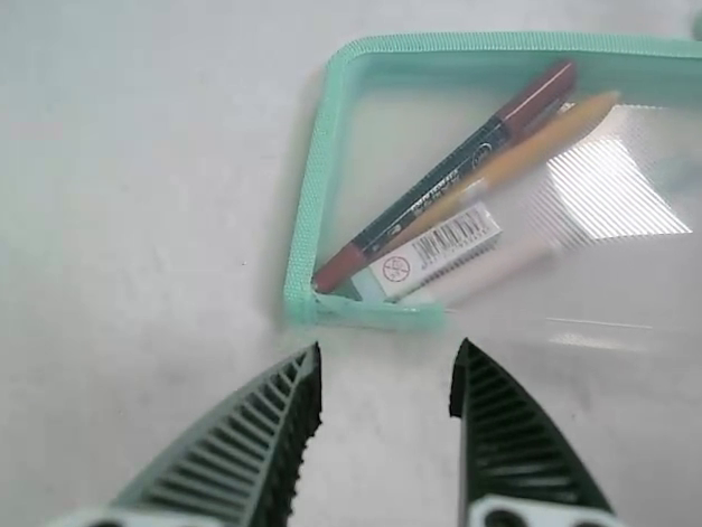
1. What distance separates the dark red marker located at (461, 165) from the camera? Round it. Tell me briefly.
The distance from the camera to the dark red marker located at (461, 165) is 8 in.
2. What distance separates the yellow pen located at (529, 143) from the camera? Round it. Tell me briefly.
The distance from the camera to the yellow pen located at (529, 143) is 8 in.
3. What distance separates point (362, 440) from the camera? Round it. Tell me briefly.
The distance from the camera to point (362, 440) is 8 in.
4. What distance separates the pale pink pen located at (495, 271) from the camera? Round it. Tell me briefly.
The distance from the camera to the pale pink pen located at (495, 271) is 8 in.
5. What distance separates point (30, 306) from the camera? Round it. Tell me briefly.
The distance from the camera to point (30, 306) is 9 in.
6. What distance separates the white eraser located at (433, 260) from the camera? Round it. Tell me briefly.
The distance from the camera to the white eraser located at (433, 260) is 8 in.
